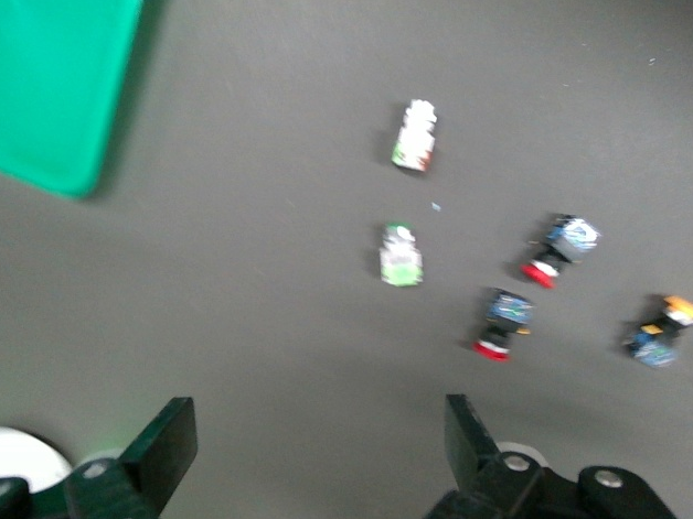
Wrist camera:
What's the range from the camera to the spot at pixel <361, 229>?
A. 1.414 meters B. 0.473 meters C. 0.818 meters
B. 0.473 meters
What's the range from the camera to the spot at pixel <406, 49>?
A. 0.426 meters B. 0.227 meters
A. 0.426 meters
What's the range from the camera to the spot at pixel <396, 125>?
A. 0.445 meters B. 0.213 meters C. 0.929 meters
A. 0.445 meters
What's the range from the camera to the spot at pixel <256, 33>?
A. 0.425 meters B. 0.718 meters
A. 0.425 meters
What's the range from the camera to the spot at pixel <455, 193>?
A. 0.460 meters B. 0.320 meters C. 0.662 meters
A. 0.460 meters
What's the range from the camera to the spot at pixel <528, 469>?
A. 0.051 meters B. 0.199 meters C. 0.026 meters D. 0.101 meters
D. 0.101 meters
